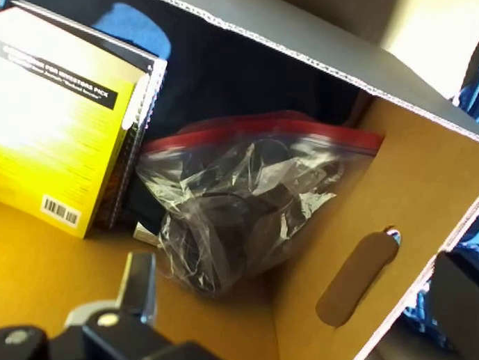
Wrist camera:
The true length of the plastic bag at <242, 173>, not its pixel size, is 25.1 cm.
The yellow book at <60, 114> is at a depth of 50.0 cm.
